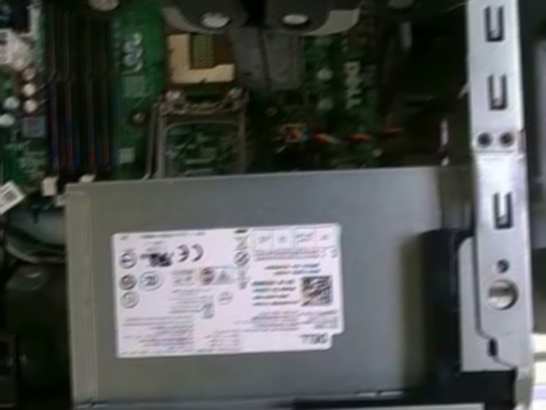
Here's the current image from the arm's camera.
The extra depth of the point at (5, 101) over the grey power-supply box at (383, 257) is 16.2 centimetres.
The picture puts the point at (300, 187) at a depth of 22.5 centimetres.
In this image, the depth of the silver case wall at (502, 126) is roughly 20.6 centimetres.
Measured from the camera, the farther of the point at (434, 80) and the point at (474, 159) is the point at (434, 80).
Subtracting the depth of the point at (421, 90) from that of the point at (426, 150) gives 9.7 centimetres.
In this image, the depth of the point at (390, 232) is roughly 22.0 centimetres.
